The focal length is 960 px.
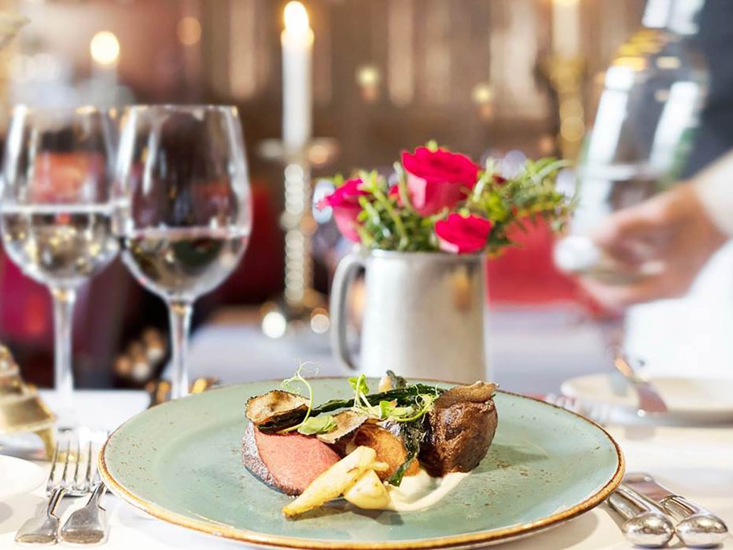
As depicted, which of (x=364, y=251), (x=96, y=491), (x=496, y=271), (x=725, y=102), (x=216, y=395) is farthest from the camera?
(x=496, y=271)

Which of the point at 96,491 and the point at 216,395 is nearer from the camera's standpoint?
the point at 96,491

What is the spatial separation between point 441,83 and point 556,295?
6.68ft

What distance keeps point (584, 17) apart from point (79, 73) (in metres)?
2.47

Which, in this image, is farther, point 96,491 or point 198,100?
point 198,100

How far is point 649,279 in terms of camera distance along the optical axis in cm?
136

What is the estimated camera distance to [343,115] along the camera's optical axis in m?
4.63

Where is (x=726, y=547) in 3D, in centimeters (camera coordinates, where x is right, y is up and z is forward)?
(21, -16, 55)

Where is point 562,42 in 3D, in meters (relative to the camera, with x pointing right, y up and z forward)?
(0.94, 1.11, 4.55)

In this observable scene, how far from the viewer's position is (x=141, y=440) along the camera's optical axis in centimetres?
62

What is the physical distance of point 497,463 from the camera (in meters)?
0.62

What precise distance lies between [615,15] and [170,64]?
2140mm

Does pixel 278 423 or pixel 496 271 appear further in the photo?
pixel 496 271

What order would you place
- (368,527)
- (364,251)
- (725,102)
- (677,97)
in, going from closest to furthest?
(368,527), (364,251), (677,97), (725,102)

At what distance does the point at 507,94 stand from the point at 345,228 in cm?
382

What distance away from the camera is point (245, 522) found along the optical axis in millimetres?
509

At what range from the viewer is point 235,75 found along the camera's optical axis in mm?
4636

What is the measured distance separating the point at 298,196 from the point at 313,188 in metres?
1.13

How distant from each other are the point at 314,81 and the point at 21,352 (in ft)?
7.09

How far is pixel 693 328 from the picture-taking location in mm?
1827

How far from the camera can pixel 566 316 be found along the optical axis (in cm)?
235

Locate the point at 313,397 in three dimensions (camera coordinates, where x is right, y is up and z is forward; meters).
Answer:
(-0.04, -0.09, 0.71)

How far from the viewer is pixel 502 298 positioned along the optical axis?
2.69m
